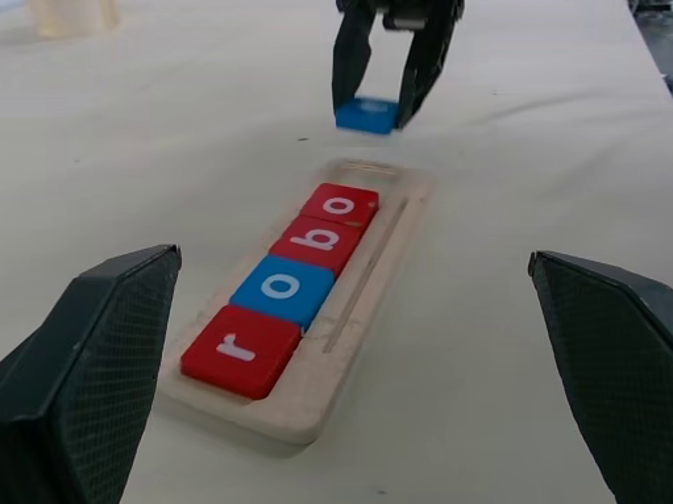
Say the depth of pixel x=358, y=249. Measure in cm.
23.1 centimetres

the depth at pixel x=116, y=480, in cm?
7.3 centimetres

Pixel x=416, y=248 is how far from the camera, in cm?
24.6 centimetres

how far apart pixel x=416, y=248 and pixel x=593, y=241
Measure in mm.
83 millimetres

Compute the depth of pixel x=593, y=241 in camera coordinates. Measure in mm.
247 millimetres

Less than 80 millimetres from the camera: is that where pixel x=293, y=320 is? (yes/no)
No

